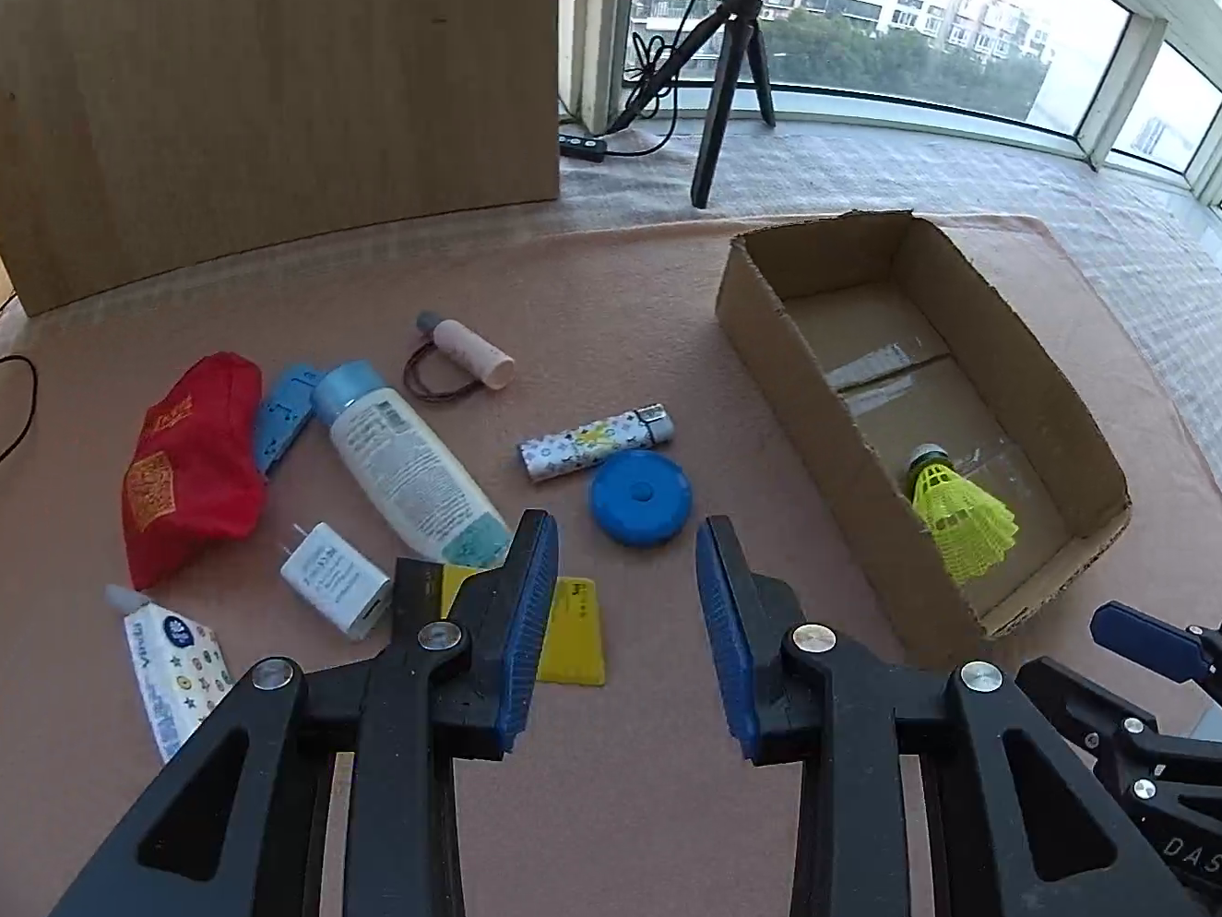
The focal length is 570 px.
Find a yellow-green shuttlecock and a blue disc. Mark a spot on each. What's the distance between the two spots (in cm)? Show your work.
Yellow-green shuttlecock: at (974, 530), depth ≈ 24.8 cm
Blue disc: at (641, 493), depth ≈ 27.0 cm
Gap in the image plane ≈ 17.6 cm
Depth gap = 27.0 − 24.8 = 2.2 cm
Distance = √(gap in the image plane² + depth gap²) = √(17.6² + 2.2²) = 17.7 cm
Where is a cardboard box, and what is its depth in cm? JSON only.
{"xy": [877, 343], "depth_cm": 35.6}
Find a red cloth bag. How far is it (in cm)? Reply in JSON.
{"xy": [195, 484], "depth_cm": 21.4}
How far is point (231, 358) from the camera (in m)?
0.252
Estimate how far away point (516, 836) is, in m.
0.177
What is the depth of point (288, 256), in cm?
37.3
